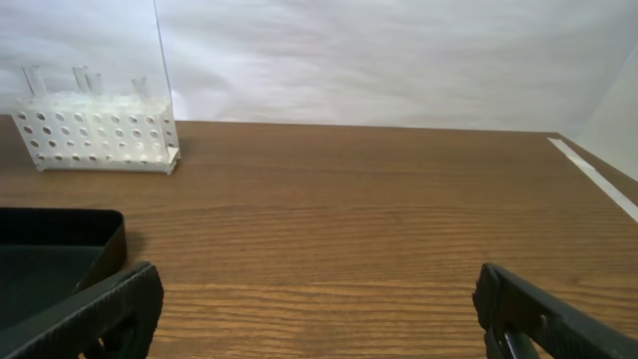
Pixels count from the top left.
I need to know which of the rack seen at x=100, y=135 and the spot at x=144, y=46 is farther from the camera. Reply in plain English. -> Between the spot at x=144, y=46 and the rack seen at x=100, y=135, the one that lies farther from the camera is the spot at x=144, y=46.
What's the camera's distance to the white wall seen at x=379, y=60? Reply in plain English. -> The image puts the white wall seen at x=379, y=60 at a depth of 0.576 m.
How far is the tray seen at x=55, y=248 from where the picture was taken? Reply in plain English. -> Seen from the camera, the tray seen at x=55, y=248 lies at a depth of 0.320 m.
Between the spot at x=331, y=270 and the spot at x=478, y=34, which is at greater depth? Reply in plain English. -> Seen from the camera, of the spot at x=331, y=270 and the spot at x=478, y=34 the further one is the spot at x=478, y=34.
From this vantage point, how far off is the spot at x=326, y=19? Reply in plain English. -> From the lens, the spot at x=326, y=19 is about 0.534 m away.
Of the two, the spot at x=562, y=145 and the spot at x=250, y=169, which is closest to the camera? Reply in plain English. -> In the depth comparison of the spot at x=562, y=145 and the spot at x=250, y=169, the closer one is the spot at x=250, y=169.
Let me check the distance from the tray seen at x=55, y=248 to the white wall seen at x=379, y=60. Reply in plain English. -> The segment joining the tray seen at x=55, y=248 and the white wall seen at x=379, y=60 has a length of 0.530 m.
